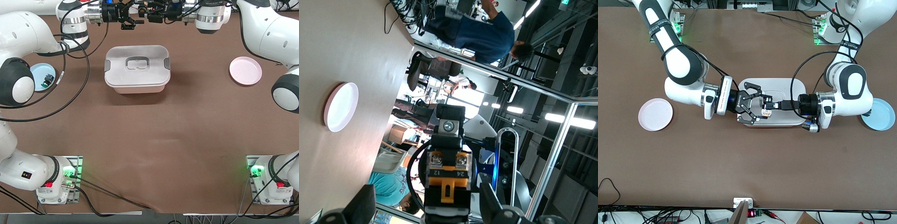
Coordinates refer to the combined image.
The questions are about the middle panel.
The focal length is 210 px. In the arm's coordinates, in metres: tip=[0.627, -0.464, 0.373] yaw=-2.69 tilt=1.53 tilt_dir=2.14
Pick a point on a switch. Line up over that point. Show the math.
Switch: at (449, 184)
Spot straight below the gripper: (422, 187)
Error right in the picture ~ 0.017 m
Error up in the picture ~ 0.027 m
Picture right, in the arm's axes = (cos(yaw), sin(yaw)) = (cos(-2.69), sin(-2.69)) = (-0.900, -0.436)
Picture up, in the arm's axes = (-sin(yaw), cos(yaw)) = (0.436, -0.900)
Move = error right * picture right + error up * picture up = 0.017 * (-0.900, -0.436) + 0.027 * (0.436, -0.900) = (-0.004, -0.032) m
New position = tip + move = (0.627, -0.464) + (-0.004, -0.032) = (0.623, -0.496) m
Distance to move = sqrt((-0.004)**2 + (-0.032)**2) = 0.032 m
Lined up before moving (within 0.02 m)? 0.032 >= 0.02, so no
